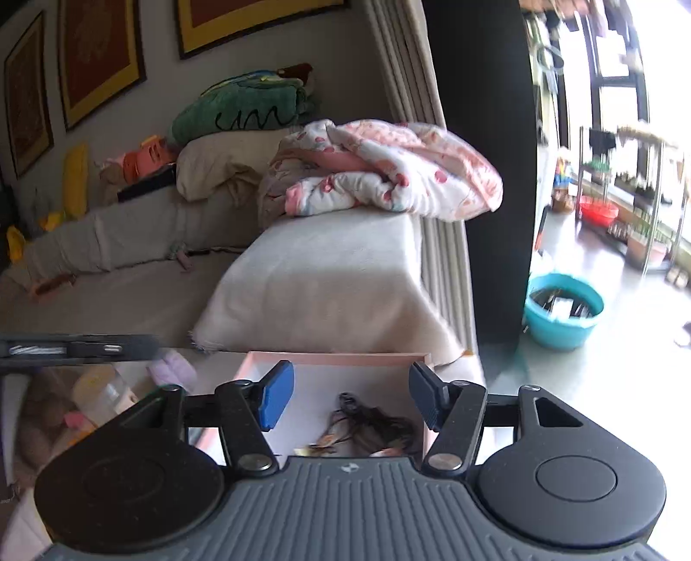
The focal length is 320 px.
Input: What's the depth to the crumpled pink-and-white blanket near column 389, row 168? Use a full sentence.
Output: Relative to the camera, the crumpled pink-and-white blanket near column 389, row 168 sits at a depth of 45.4 cm.
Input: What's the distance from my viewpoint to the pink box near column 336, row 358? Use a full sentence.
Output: The depth at the pink box near column 336, row 358 is 32.2 cm.
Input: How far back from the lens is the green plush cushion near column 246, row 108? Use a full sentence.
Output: The z-distance from the camera to the green plush cushion near column 246, row 108 is 80.0 cm.
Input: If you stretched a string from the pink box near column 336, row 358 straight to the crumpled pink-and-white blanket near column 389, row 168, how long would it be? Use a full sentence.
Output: The distance of the pink box near column 336, row 358 from the crumpled pink-and-white blanket near column 389, row 168 is about 29.3 cm.
